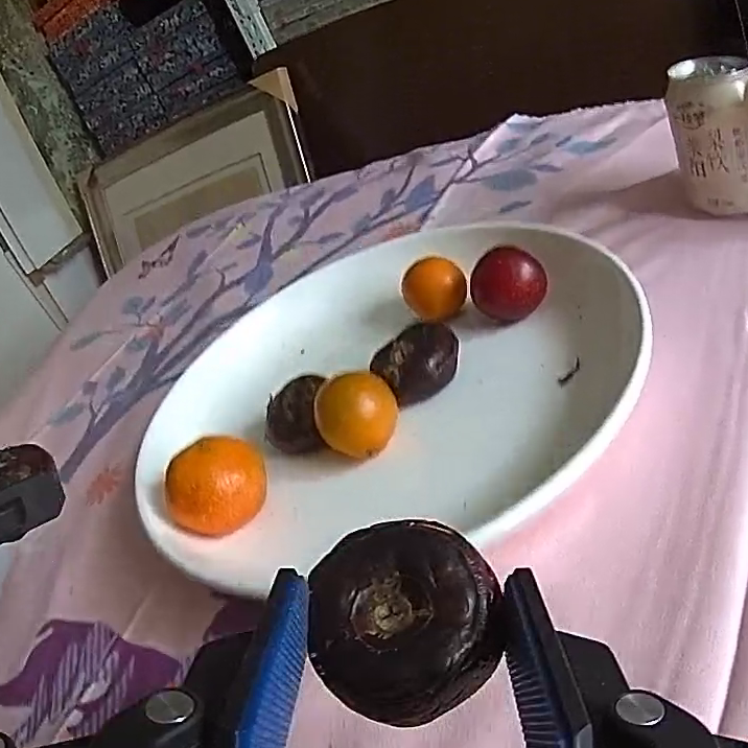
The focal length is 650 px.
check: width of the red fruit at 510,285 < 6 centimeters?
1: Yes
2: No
1
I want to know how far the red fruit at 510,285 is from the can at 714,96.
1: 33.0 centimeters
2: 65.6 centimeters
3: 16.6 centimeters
3
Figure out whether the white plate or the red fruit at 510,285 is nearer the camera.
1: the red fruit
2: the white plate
2
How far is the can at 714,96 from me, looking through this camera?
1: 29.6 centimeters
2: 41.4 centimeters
1
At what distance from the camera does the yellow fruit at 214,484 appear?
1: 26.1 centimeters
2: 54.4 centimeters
1
